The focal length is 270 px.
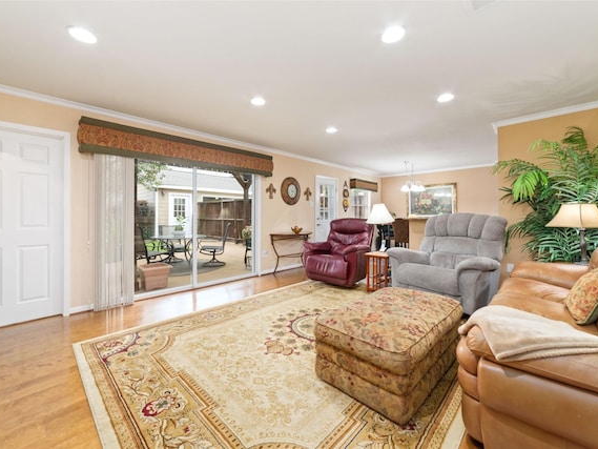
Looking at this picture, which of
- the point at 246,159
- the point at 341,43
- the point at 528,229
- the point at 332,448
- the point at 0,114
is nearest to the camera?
the point at 332,448

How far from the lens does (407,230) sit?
621cm

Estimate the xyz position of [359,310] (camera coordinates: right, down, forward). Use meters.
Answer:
(0.40, 0.57, 1.79)

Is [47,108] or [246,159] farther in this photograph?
[246,159]

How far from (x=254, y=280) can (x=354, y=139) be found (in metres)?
2.94

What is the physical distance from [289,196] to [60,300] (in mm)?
3846

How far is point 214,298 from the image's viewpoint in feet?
11.7

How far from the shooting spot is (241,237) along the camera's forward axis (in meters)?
5.24

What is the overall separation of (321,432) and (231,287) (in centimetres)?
296

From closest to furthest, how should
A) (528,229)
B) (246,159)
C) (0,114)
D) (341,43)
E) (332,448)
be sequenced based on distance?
1. (332,448)
2. (341,43)
3. (0,114)
4. (528,229)
5. (246,159)

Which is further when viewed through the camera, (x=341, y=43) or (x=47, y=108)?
(x=47, y=108)

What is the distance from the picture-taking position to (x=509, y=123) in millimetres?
3730

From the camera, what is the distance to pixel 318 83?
2600 mm

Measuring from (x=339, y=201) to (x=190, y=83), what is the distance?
4.87m

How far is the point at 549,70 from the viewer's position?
2466 mm

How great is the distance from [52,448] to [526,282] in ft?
11.3

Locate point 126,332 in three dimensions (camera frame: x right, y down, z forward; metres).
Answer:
(-1.63, 1.02, 2.48)

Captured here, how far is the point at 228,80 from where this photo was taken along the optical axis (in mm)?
2505

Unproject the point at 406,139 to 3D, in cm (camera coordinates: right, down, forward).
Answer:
(181, -144, 461)

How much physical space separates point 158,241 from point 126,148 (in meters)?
1.35

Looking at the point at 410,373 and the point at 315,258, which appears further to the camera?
the point at 315,258

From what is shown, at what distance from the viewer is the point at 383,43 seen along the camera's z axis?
6.58ft

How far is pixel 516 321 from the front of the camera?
1.20 m
